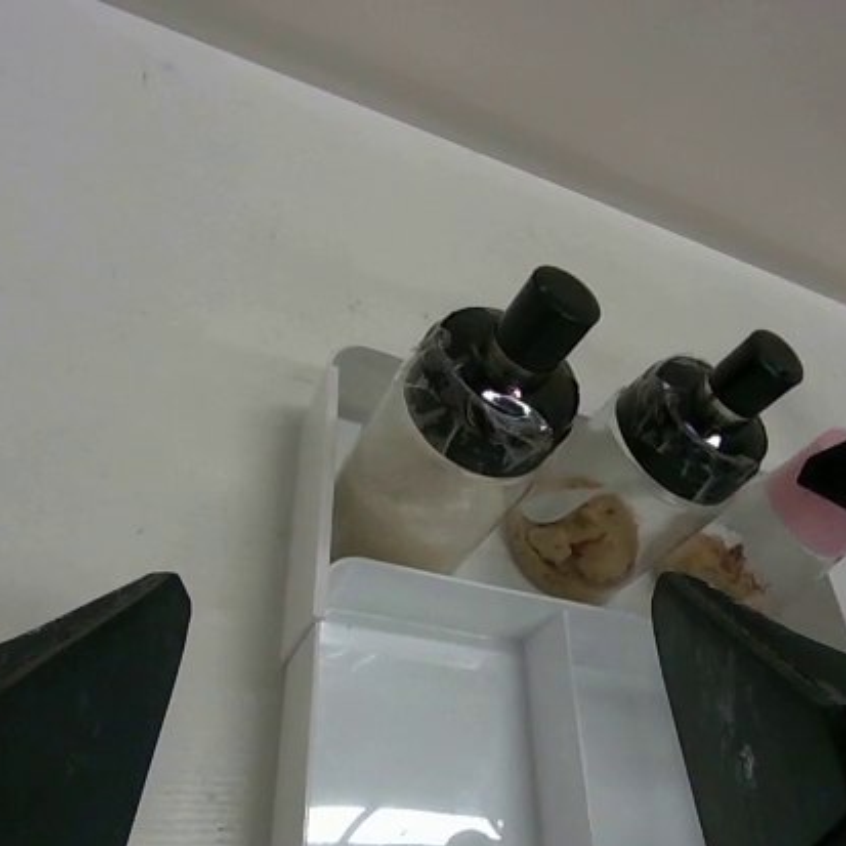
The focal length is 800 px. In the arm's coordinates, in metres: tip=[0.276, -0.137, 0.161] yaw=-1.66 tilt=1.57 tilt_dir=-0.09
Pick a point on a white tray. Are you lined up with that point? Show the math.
White tray: pixel (486, 820)
Spot straight below the gripper: (219, 825)
Error right in the picture ≈ 0.094 m
Error up in the picture ≈ 0.013 m
Picture right, in the arm's axes = (cos(yaw), sin(yaw)) = (cos(-1.66), sin(-1.66)) = (-0.089, -0.996)
Picture up, in the arm's axes = (-sin(yaw), cos(yaw)) = (0.996, -0.089)
Move = error right × picture right + error up × picture up = 0.094 × (-0.089, -0.996) + 0.013 × (0.996, -0.089) = (0.005, -0.095) m
New position = tip + move = (0.276, -0.137) + (0.005, -0.095) = (0.281, -0.232) m
Length of the move = √(0.005² + (-0.095)²) = 0.095 m
Lined up (within 0.02 m)? 0.095 ≥ 0.02, so no
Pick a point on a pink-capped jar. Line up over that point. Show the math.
Pink-capped jar: pixel (777, 541)
Spot straight below the gripper: (219, 825)
Error right in the picture ≈ 0.203 m
Error up in the picture ≈ 0.125 m
Picture right, in the arm's axes = (cos(yaw), sin(yaw)) = (cos(-1.66), sin(-1.66)) = (-0.089, -0.996)
Picture up, in the arm's axes = (-sin(yaw), cos(yaw)) = (0.996, -0.089)
Move = error right × picture right + error up × picture up = 0.203 × (-0.089, -0.996) + 0.125 × (0.996, -0.089) = (0.106, -0.213) m
New position = tip + move = (0.276, -0.137) + (0.106, -0.213) = (0.382, -0.350) m
Length of the move = √(0.106² + (-0.213)²) = 0.238 m
Lined up already (within 0.02 m)? 0.238 ≥ 0.02, so no
